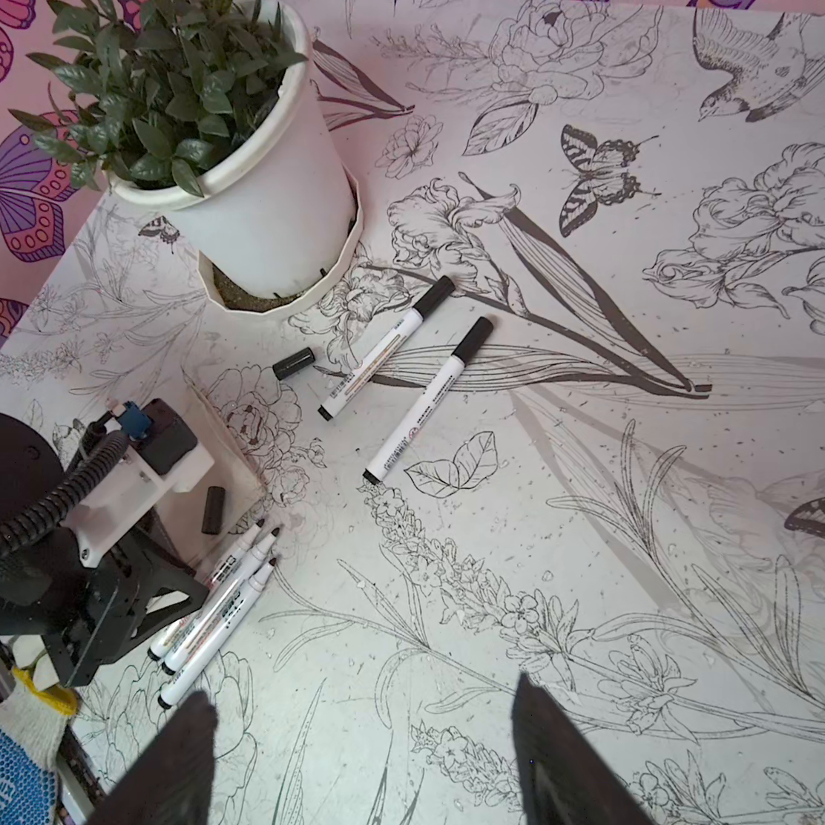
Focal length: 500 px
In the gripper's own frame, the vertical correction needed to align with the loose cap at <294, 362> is 0.049 m down.
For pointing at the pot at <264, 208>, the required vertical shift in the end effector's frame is up.
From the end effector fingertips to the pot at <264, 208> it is 0.330 m.
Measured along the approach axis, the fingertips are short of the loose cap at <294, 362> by 0.331 m.
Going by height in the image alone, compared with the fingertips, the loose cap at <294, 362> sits higher.
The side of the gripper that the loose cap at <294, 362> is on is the left.
